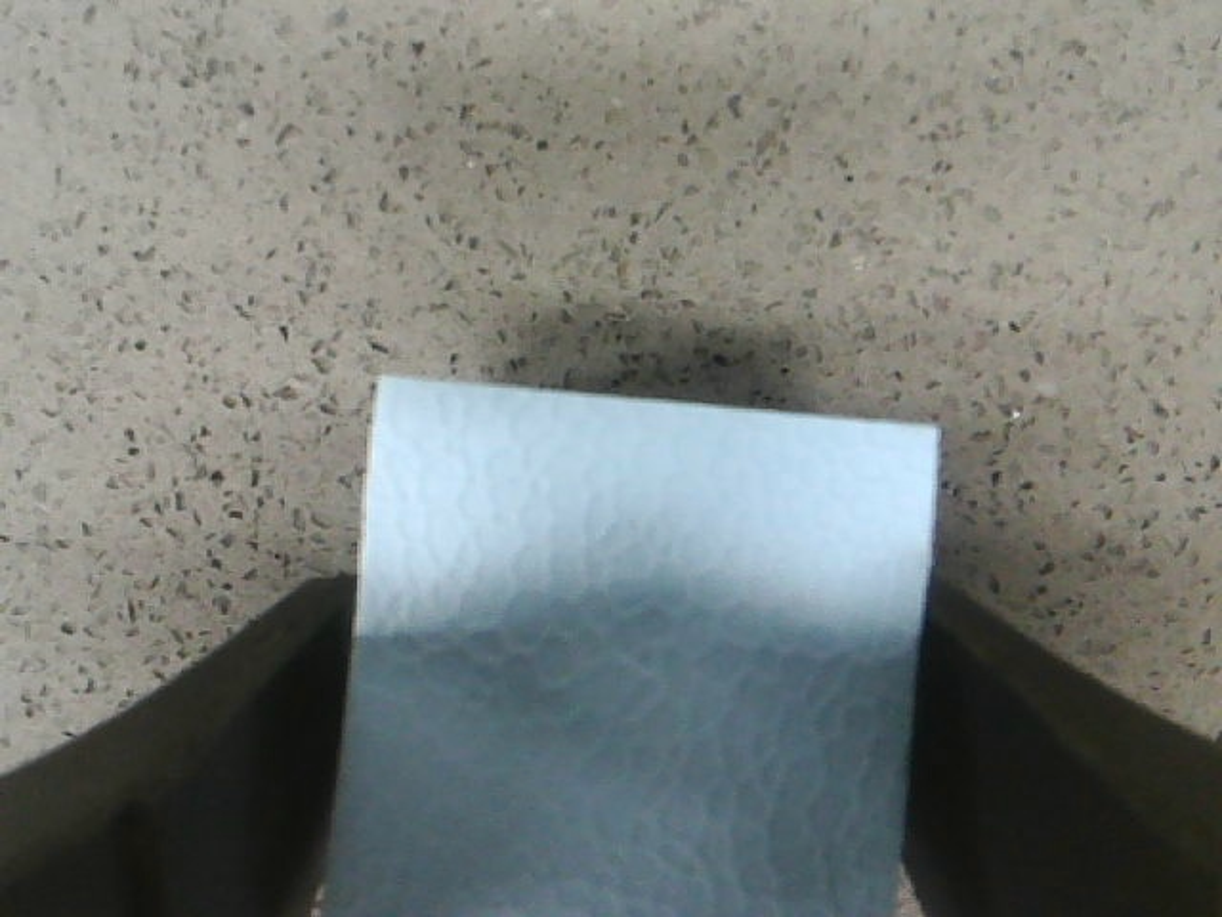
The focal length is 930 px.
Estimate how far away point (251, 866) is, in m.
0.09
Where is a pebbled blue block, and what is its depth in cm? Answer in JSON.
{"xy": [634, 658], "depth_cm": 9.8}
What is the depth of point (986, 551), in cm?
15.9
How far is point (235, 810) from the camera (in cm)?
8.2
